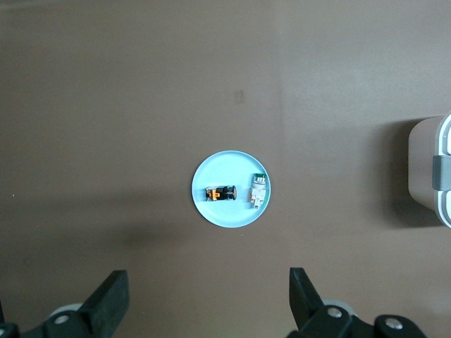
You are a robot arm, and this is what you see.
The real-world width of the plate at pixel x=229, y=167 is close to 185 mm.
The component at pixel x=213, y=193 sits 625 mm from the camera.
